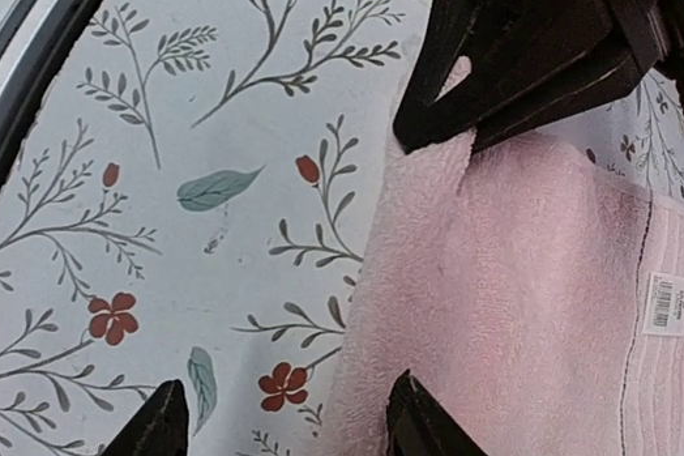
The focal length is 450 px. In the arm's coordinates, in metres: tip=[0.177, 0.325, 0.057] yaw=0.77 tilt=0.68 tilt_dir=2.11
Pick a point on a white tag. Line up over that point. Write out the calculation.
White tag: at (659, 305)
Going straight down, the gripper lands at: (260, 359)
Gap right in the picture ≈ 0.200 m
Gap up in the picture ≈ -0.003 m
Picture right, in the arm's axes = (cos(yaw), sin(yaw)) = (cos(0.77), sin(0.77)) = (0.718, 0.696)
Picture up, in the arm's axes = (-sin(yaw), cos(yaw)) = (-0.696, 0.718)
Move = gap right × picture right + gap up × picture up = 0.200 × (0.718, 0.696) + (-0.003) × (-0.696, 0.718) = (0.146, 0.137) m
New position = tip + move = (0.177, 0.325) + (0.146, 0.137) = (0.323, 0.462) m
Length of the move = √(0.146² + 0.137²) = 0.200 m
Lined up to begin with (within 0.02 m)? 0.200 ≥ 0.02, so no
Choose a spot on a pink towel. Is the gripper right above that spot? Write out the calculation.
Pink towel: at (513, 259)
Going straight down, the gripper lands at: (260, 359)
Gap right in the picture ≈ 0.097 m
Gap up in the picture ≈ 0.030 m
Picture right, in the arm's axes = (cos(yaw), sin(yaw)) = (cos(0.77), sin(0.77)) = (0.718, 0.696)
Picture up, in the arm's axes = (-sin(yaw), cos(yaw)) = (-0.696, 0.718)
Move = gap right × picture right + gap up × picture up = 0.097 × (0.718, 0.696) + 0.030 × (-0.696, 0.718) = (0.049, 0.089) m
New position = tip + move = (0.177, 0.325) + (0.049, 0.089) = (0.226, 0.414) m
Length of the move = √(0.049² + 0.089²) = 0.102 m
Lined up (within 0.02 m)? 0.102 ≥ 0.02, so no
